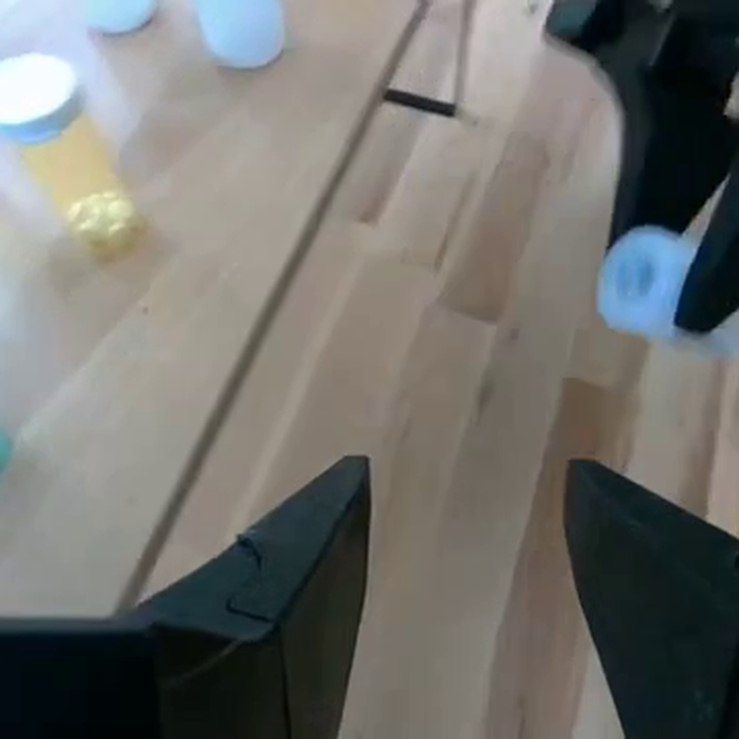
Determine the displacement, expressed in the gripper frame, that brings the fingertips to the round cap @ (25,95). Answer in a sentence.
Move 11.6cm left, 6.6cm up and 9.5cm forward.

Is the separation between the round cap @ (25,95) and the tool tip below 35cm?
yes

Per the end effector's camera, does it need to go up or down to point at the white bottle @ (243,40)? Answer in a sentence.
Move up in the image.

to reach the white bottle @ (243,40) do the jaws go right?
no

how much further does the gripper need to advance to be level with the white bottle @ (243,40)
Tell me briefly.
19.4cm forward.

